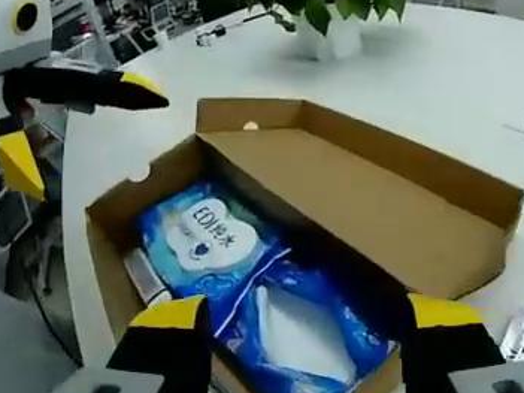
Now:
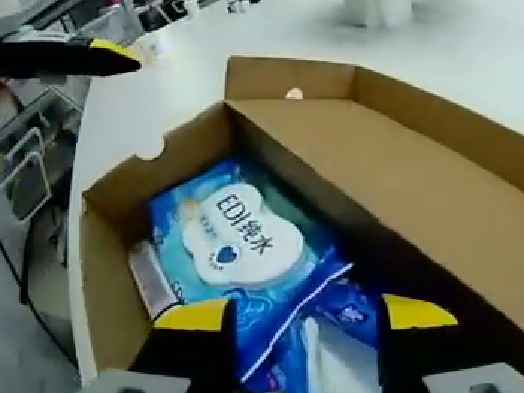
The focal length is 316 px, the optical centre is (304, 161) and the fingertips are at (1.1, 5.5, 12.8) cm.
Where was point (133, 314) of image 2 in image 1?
[129, 301]
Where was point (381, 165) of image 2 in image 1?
[313, 179]
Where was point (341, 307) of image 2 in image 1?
[283, 277]
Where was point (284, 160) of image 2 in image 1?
[243, 180]
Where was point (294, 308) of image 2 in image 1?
[250, 280]
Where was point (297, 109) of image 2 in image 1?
[253, 139]
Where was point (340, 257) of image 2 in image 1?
[282, 244]
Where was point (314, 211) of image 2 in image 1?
[265, 215]
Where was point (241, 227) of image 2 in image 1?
[211, 230]
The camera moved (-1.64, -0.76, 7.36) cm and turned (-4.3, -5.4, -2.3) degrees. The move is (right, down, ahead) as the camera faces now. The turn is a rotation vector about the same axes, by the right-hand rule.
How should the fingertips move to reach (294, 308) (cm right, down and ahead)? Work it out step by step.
Same point in image 1: (250, 280)
Lens distortion: large, but it has little effect on this depth
With the camera's turn undone = (250, 280) rotated by (4.3, 5.4, 2.3) degrees = (277, 251)
Disparity in y = 251 - 308 = -57 px
Pixels from centre = 251 - 161 = 90 px
Depth = (focal length · move down - pixels from centre · move ahead) / disparity = (316 · (-0.76) - 90 · 7.36) / (-57) = (-240.16 - 662.4) / (-57) = -902.56 / (-57) = 15.8 cm
Right of the camera ≈ -0.5 cm
Down from the camera ≈ 8.0 cm
Offset = (right, down, depth) - fingertips = (-0.5, 8.0, 15.8) - (1.1, 5.5, 12.8) = (-1.6, 2.5, 3.0) cm
Would the fingertips close on that exact spot? no
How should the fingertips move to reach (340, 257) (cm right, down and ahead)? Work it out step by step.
Same point in image 1: (282, 244)
Lens distortion: small
With the camera's turn undone = (282, 244) rotated by (4.3, 5.4, 2.3) degrees = (309, 219)
Disparity in y = 219 - 257 = -38 px
Pixels from centre = 219 - 161 = 58 px
Depth = (focal length · move down - pixels from centre · move ahead) / disparity = (316 · (-0.76) - 58 · 7.36) / (-38) = (-240.16 - 426.88) / (-38) = -667.04 / (-38) = 17.6 cm
Right of the camera ≈ 2.0 cm
Down from the camera ≈ 5.5 cm
Offset = (right, down, depth) - fingertips = (2.0, 5.5, 17.6) - (1.1, 5.5, 12.8) = (0.9, 0.0, 4.8) cm
Would the fingertips close on that exact spot? no
